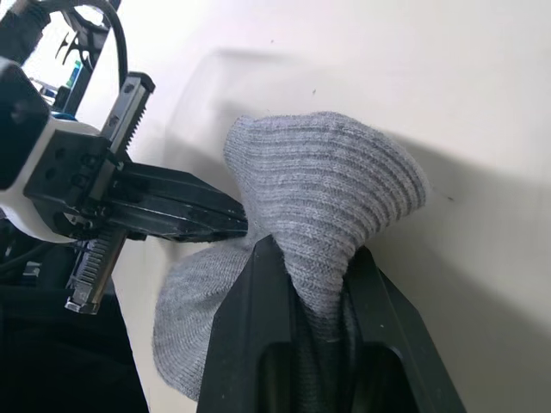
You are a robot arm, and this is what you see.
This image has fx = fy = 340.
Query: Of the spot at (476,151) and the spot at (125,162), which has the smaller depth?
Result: spot at (476,151)
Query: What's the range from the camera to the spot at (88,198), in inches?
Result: 5.9
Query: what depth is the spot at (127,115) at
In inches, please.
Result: 6.6
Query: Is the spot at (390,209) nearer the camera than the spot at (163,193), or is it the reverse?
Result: spot at (390,209)
